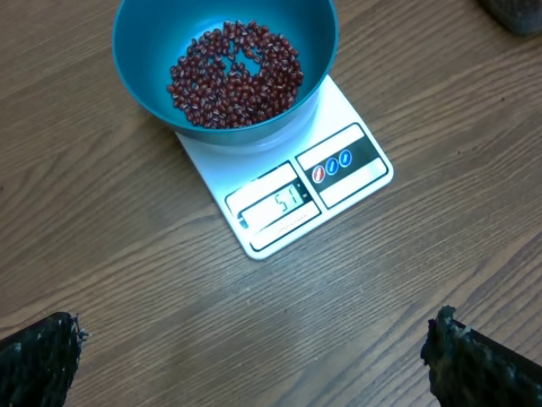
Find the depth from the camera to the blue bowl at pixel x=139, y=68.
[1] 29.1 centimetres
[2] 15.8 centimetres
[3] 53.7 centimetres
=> 1
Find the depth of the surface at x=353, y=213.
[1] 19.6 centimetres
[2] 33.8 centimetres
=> 2
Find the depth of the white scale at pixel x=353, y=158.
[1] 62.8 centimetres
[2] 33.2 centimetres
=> 2
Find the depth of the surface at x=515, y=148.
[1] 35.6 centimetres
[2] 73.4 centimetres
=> 1
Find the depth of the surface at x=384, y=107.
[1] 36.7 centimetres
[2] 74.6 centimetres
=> 1
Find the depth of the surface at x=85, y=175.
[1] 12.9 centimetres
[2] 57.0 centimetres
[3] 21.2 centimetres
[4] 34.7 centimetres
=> 4
